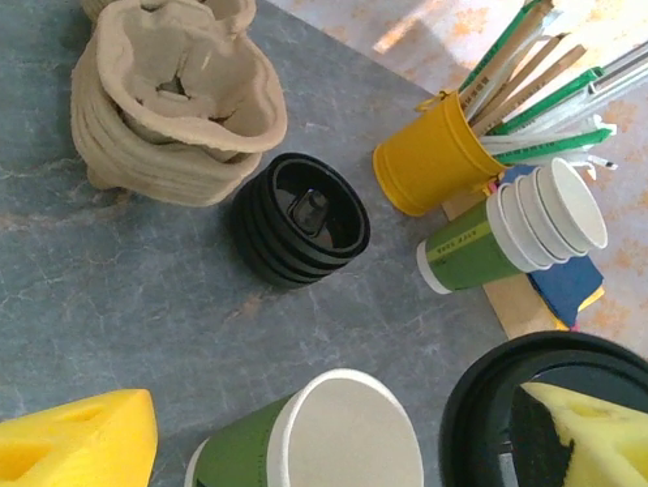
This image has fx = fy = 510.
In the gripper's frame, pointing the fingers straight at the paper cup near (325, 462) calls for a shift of 2 mm to the left and 159 mm down.
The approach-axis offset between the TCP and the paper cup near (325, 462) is 119 mm.
